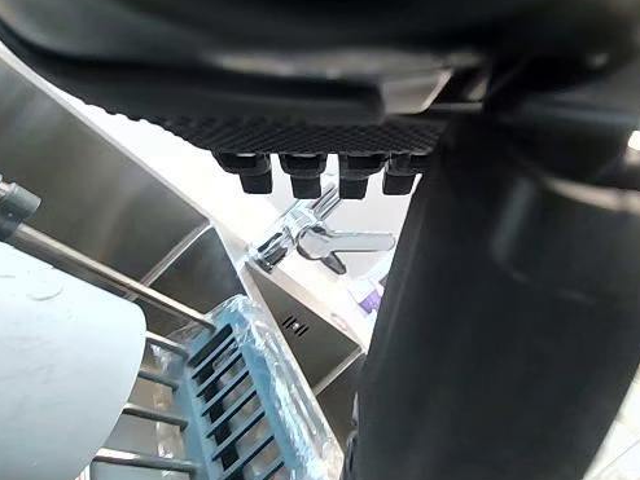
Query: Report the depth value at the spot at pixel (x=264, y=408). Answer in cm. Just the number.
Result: 23.7
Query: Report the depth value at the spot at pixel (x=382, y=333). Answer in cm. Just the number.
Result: 6.5
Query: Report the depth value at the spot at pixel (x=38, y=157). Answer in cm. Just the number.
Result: 32.1
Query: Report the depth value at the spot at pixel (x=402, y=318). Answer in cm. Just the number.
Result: 5.9
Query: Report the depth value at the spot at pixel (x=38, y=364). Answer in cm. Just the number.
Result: 11.5
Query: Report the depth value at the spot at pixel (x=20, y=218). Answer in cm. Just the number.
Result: 17.3
